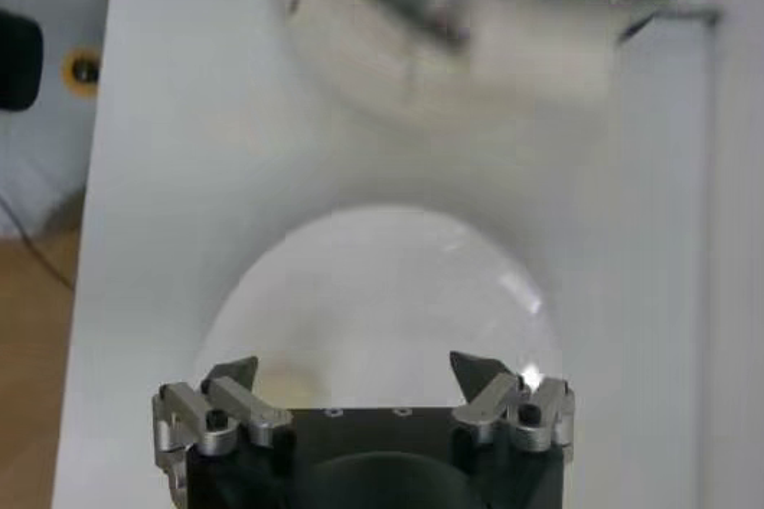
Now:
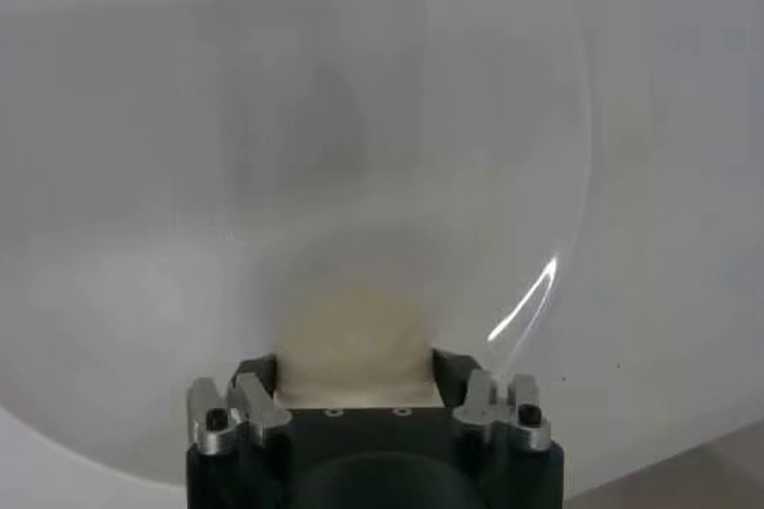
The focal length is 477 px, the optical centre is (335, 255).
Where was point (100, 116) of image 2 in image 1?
[300, 367]
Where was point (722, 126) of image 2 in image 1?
[650, 430]
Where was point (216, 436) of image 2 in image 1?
on the gripper
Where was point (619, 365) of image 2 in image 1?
out of view
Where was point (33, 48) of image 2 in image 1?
[282, 331]
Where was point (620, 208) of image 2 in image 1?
[575, 470]
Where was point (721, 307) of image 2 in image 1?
out of view
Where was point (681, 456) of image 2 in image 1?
out of view
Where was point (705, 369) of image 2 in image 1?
out of view
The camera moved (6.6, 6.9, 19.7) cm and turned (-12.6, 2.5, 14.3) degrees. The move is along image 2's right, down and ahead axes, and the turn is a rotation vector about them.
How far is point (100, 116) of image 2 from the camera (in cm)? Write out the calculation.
Same point in image 1: (300, 367)
Lens distortion: small
With the camera's turn undone = (300, 367) rotated by (12.6, -2.5, -14.3) degrees = (296, 269)
Shift in x = 296 - 100 = 196 px
Pixels from centre = 296 - 335 = -39 px
Depth = (focal length · move right - pixels from centre · move ahead) / shift = (477 · 6.6 - (-39) · 19.7) / 196 = (3148.2 - (-768.3)) / 196 = 3916.5 / 196 = 20.0 cm
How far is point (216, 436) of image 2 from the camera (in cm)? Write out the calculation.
Same point in image 1: it moves with the camera, so can't triangulate
Estimated depth ≈ 14.1 cm
